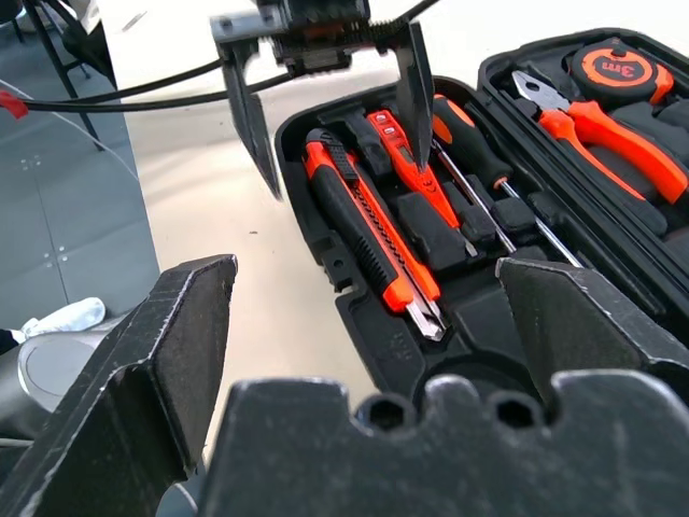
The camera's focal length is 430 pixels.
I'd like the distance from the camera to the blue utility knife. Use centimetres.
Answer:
I'd need a view that shows the blue utility knife, and this one doesn't.
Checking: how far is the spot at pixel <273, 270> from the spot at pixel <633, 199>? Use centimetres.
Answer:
The real-world distance between the spot at pixel <273, 270> and the spot at pixel <633, 199> is approximately 19.7 cm.
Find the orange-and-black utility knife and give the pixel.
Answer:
<371, 242>
